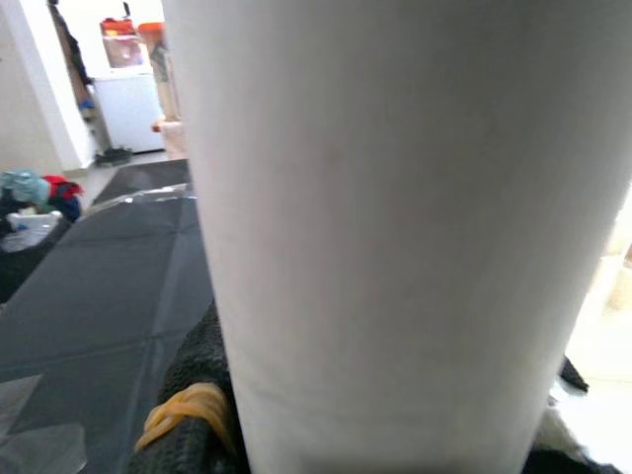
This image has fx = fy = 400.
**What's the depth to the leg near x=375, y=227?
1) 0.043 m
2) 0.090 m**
1) 0.043 m

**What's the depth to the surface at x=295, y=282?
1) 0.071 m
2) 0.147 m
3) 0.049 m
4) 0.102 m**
3) 0.049 m

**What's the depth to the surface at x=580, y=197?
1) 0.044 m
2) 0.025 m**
1) 0.044 m

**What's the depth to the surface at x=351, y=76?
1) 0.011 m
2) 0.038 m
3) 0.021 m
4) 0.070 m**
2) 0.038 m

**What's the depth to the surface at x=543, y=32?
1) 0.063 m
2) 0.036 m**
2) 0.036 m

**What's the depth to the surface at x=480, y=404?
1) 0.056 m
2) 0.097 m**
1) 0.056 m

